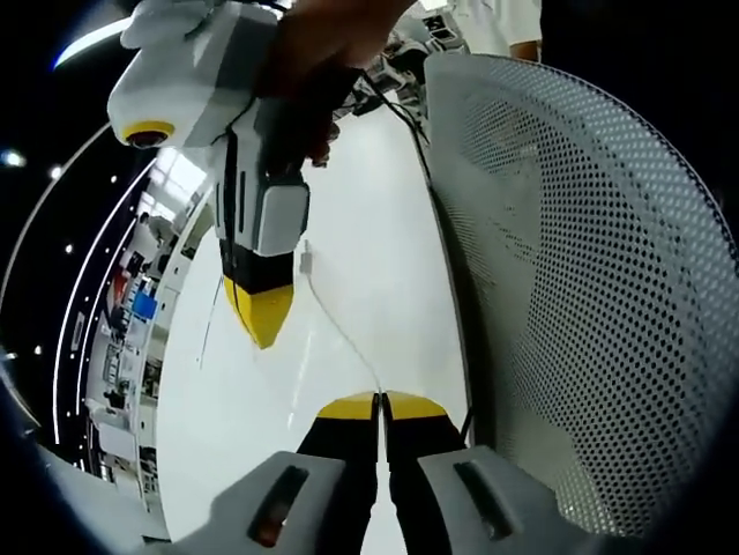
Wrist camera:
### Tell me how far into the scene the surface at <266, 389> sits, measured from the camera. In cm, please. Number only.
29.6

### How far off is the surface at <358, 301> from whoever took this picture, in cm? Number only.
27.7

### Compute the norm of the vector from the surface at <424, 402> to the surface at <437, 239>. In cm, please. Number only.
19.4

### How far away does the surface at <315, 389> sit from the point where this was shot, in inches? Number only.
9.9

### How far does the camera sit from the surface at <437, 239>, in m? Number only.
0.255

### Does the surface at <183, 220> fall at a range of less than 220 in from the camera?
Yes.

